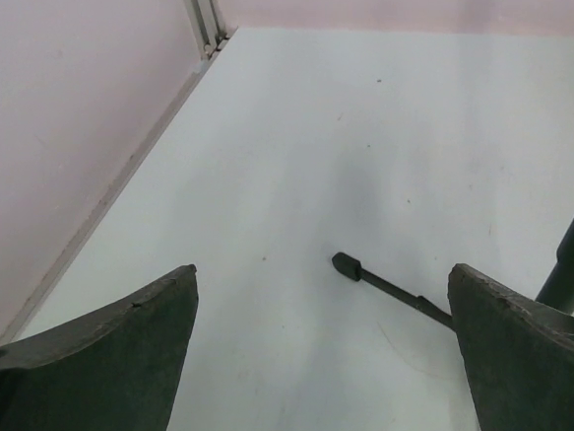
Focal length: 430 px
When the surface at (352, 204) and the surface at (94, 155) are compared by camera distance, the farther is the surface at (94, 155).
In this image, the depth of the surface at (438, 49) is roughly 456 mm.
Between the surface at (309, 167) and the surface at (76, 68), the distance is 223 mm.
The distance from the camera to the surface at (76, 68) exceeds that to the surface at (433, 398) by 168 mm.
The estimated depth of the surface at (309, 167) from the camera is 358 mm.
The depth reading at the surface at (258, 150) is 383 mm.
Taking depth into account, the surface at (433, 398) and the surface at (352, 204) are 152 mm apart.
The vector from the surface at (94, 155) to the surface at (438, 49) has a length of 372 mm.
